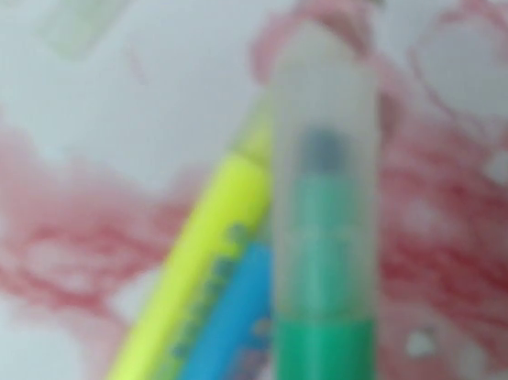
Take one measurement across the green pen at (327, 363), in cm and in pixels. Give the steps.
Real span: about 1.4 cm
Opposite edges: (273, 363), (375, 364)
Span in pixels = sqrt((375 - 273)^2 + (364 - 363)^2) = 102 px
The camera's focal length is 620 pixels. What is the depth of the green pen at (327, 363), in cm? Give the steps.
Distance from the camera = focal length * real span / span in pixels = 620 * 1.4 / 102 = 8.5 cm
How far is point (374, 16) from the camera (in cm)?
15.0
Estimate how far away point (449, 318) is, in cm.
13.8
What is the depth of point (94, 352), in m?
0.151
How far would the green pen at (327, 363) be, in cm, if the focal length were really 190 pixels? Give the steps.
Distance from the camera = focal length * real span / span in pixels = 190 * 1.4 / 102 = 2.6 cm
